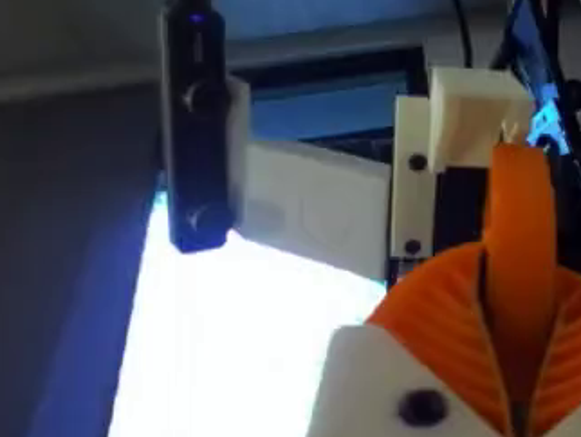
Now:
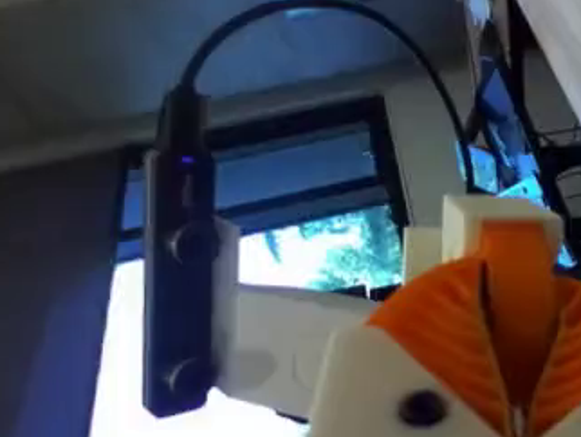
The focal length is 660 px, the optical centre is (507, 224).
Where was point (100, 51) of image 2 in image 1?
out of view
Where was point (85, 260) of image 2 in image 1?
[126, 191]
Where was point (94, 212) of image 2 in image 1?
[136, 140]
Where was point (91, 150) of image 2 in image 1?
[136, 80]
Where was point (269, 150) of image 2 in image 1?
[307, 93]
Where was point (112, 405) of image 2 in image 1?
[143, 323]
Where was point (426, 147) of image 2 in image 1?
hidden
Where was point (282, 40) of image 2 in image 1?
out of view
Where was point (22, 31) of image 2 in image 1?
out of view
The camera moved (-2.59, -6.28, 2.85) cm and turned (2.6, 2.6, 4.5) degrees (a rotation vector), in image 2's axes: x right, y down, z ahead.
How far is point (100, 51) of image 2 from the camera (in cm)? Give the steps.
In image 1: out of view, so can't triangulate
Depth by eye ≈ 319.9 cm
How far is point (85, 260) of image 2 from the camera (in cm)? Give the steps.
In image 1: (126, 191)
Lens distortion: small
With the camera's turn undone = (126, 191) rotated by (-2.6, -2.6, -4.5) degrees = (85, 252)
Parallax in y = 252 − 260 = -8 px, too small to triangulate
Depth by eye ≈ 299.3 cm
